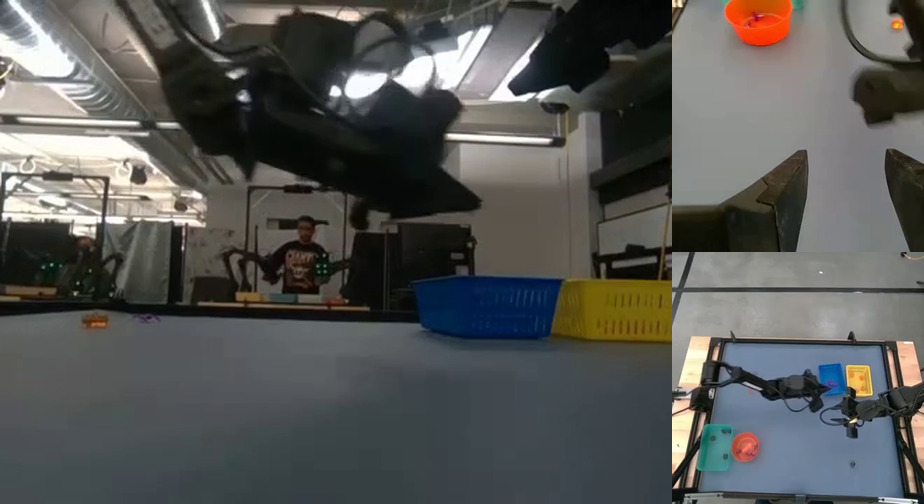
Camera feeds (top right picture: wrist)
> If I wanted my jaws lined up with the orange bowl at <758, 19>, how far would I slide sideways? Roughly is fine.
14 cm to the left
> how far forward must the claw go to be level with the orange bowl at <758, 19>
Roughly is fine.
40 cm
